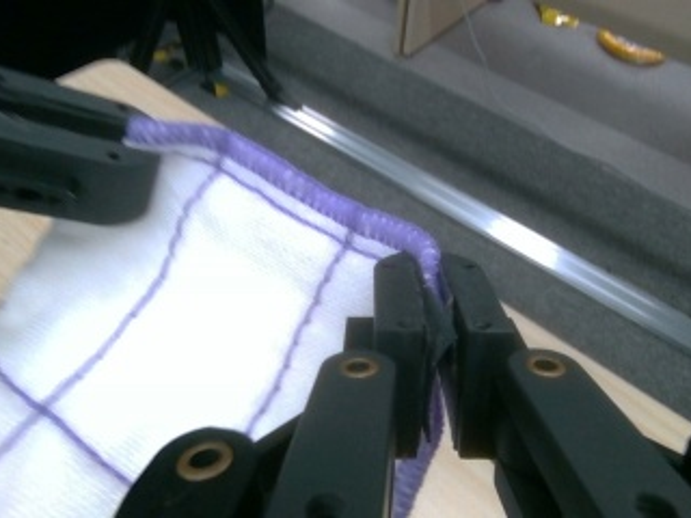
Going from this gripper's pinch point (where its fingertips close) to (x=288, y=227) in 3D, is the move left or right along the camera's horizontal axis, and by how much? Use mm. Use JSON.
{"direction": "left", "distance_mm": 32}

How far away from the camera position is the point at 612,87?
1.511 m

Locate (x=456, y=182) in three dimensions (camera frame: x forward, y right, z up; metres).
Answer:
(1.261, 0.304, 0.209)

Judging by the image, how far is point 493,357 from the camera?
0.073 metres

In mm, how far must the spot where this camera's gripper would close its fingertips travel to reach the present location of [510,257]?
1094

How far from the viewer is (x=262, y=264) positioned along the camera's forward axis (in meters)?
0.137

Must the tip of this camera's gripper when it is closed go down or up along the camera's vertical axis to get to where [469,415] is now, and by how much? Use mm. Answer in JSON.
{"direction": "down", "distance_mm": 19}

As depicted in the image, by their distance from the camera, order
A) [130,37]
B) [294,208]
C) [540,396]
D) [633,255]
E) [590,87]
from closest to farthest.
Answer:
[540,396]
[294,208]
[633,255]
[130,37]
[590,87]

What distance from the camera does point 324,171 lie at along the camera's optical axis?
1.294 meters

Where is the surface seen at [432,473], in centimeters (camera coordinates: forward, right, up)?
(29.2, 5.6, -13.6)

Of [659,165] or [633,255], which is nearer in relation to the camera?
[633,255]

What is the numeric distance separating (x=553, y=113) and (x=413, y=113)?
1.465 feet

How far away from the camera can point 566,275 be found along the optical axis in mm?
1089

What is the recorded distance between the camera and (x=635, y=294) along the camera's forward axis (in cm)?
106.2

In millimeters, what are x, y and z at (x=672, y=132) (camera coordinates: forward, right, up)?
(1391, 1025, 396)

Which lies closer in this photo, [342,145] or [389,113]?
[342,145]

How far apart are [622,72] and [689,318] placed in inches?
37.97

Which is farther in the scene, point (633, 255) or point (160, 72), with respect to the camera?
point (160, 72)

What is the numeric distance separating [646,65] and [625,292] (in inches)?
39.77

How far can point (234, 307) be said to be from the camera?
0.144 m

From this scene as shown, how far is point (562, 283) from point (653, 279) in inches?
9.16

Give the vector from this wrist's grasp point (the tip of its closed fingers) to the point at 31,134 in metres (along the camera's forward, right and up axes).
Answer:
(0.005, -0.091, 0.036)

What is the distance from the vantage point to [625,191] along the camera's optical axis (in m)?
1.251

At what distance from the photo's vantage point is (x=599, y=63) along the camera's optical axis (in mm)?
1581

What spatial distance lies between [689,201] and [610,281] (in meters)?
0.418

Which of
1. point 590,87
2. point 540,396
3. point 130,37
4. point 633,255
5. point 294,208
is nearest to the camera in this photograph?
point 540,396

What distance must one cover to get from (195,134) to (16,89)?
0.151 feet
